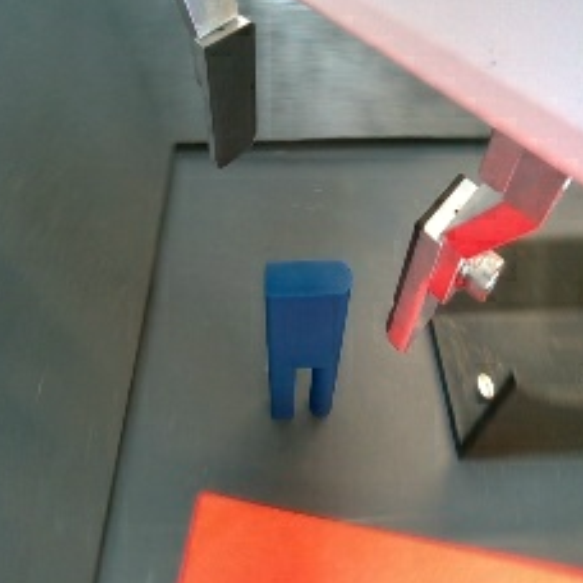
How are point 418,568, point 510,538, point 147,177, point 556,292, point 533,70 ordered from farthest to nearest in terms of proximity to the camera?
point 147,177, point 556,292, point 510,538, point 418,568, point 533,70

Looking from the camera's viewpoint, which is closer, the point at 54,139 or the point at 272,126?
the point at 54,139

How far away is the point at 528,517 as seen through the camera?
22.9cm

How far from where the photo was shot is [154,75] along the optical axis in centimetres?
36.0

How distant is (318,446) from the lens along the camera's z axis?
0.247m

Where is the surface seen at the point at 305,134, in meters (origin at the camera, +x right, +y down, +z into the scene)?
(0.013, -0.108, 0.369)

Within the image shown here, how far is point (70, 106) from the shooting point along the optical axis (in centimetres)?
28.5

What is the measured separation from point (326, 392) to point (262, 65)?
0.783 feet

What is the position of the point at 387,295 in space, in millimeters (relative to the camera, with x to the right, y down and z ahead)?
(72, 2, 302)

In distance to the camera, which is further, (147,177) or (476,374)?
(147,177)

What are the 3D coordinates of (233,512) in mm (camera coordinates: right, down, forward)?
(-26, 76, 181)

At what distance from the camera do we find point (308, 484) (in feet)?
0.776

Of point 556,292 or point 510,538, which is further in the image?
point 556,292

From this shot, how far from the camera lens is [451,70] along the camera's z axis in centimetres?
6.9

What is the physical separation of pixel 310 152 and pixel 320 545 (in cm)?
27.2

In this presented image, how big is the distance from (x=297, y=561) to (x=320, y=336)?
0.252 feet

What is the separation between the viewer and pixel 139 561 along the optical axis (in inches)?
8.46

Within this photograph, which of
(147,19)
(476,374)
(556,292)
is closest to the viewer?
(476,374)

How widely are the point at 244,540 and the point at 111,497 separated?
3.99 inches

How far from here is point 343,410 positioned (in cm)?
25.8

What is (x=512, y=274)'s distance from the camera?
0.926 ft

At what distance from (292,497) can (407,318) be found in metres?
0.145
